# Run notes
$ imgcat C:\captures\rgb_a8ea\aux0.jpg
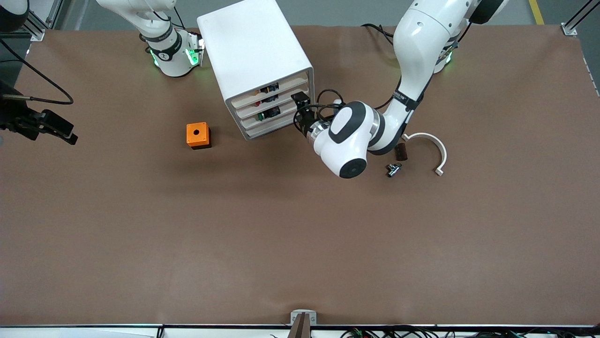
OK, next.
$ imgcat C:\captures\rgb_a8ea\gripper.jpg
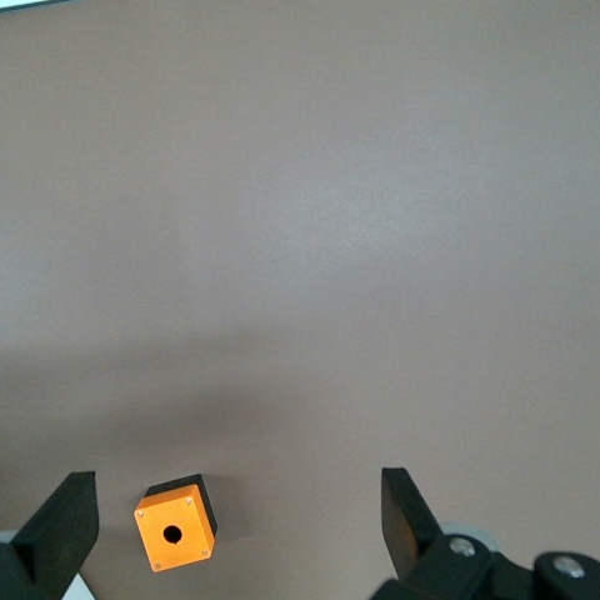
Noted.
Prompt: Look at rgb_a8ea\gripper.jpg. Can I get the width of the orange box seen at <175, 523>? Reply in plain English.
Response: Probably around 8.4 centimeters.

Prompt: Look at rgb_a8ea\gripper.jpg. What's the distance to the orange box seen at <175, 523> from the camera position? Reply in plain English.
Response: That's 54.9 centimeters.

